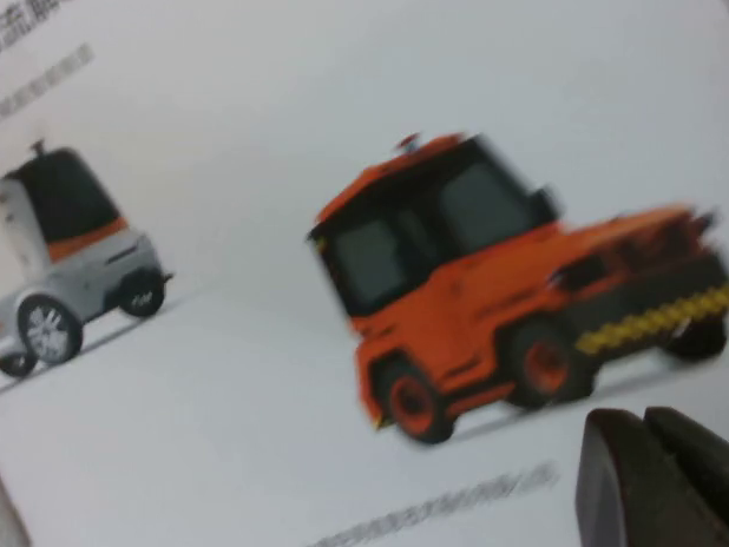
How far back from the lens is the spot at pixel (608, 482)? Answer: approximately 9.7 centimetres
How far into the scene is the spot at pixel (665, 511), counting from the camera? Answer: approximately 8.0 centimetres
If I'm looking through this camera, how far away is the spot at pixel (635, 435)? Answer: approximately 9.9 centimetres
